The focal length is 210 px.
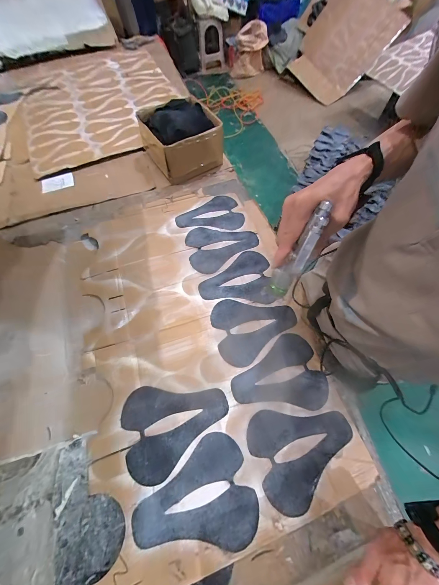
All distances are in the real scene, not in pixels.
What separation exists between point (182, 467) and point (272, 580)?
0.800 ft

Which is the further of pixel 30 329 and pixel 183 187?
pixel 183 187

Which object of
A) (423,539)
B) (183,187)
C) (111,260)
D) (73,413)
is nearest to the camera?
(423,539)

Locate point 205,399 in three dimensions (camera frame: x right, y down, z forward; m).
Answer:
(-0.035, 0.269, 0.538)

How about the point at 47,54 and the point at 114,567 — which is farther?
the point at 47,54

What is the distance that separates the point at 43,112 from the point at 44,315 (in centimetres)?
146.7

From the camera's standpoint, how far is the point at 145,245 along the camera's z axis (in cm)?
72.4

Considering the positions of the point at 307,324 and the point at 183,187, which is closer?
the point at 307,324

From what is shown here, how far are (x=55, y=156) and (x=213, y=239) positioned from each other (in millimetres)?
934

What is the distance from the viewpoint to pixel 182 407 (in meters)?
0.527

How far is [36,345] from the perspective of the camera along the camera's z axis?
535 mm

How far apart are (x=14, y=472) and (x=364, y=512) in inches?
29.93

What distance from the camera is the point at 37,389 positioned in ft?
1.621

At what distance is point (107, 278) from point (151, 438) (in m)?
0.469

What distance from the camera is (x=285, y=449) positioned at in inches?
19.41

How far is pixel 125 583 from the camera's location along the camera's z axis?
0.384 m

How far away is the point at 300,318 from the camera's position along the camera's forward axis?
63.6 centimetres

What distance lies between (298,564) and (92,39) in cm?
269.4

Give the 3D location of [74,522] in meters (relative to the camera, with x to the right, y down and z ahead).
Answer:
(-0.290, 0.459, 0.427)

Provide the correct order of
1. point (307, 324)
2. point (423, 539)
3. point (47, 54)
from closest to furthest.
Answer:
1. point (423, 539)
2. point (307, 324)
3. point (47, 54)

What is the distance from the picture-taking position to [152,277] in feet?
2.224

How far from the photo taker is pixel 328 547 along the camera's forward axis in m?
0.431

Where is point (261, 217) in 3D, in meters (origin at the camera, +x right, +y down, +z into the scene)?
(0.159, -0.283, 0.805)
